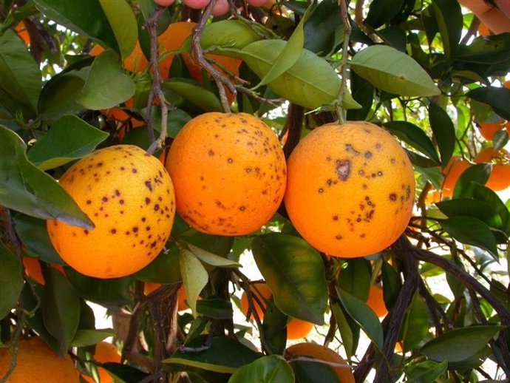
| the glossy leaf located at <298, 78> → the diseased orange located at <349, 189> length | 77 millimetres |
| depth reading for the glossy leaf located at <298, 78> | 564 millimetres |
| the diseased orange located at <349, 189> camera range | 534 millimetres |
